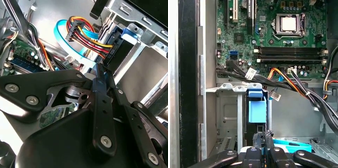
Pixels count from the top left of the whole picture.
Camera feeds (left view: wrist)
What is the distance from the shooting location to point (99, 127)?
0.070 meters

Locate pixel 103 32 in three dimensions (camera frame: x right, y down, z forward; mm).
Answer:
(28, -74, 196)

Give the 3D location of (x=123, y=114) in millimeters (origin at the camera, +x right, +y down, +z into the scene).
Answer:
(27, 21, 93)

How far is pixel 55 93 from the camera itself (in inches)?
3.78

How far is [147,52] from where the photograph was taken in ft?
0.828

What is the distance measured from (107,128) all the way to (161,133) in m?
0.048

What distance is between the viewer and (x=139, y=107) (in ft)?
0.368

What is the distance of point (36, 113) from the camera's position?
7.0 centimetres

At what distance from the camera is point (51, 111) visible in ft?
1.267

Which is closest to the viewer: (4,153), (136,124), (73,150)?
(73,150)

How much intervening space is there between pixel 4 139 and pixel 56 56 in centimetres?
26.1

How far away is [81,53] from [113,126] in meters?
0.194

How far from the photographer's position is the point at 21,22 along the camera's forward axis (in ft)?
0.603

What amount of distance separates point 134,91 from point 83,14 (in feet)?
0.595

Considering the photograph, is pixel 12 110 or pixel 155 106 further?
pixel 155 106

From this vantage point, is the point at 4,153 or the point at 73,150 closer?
the point at 73,150

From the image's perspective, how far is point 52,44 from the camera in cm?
31.1

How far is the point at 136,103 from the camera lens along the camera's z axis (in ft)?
0.382

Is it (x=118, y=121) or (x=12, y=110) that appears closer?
(x=12, y=110)

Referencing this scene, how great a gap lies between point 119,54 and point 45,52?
0.145 meters

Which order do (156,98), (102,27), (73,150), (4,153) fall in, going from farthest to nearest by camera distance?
(4,153) → (102,27) → (156,98) → (73,150)

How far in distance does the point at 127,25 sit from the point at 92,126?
110 mm

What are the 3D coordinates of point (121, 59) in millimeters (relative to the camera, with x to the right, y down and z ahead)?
(44, -29, 157)
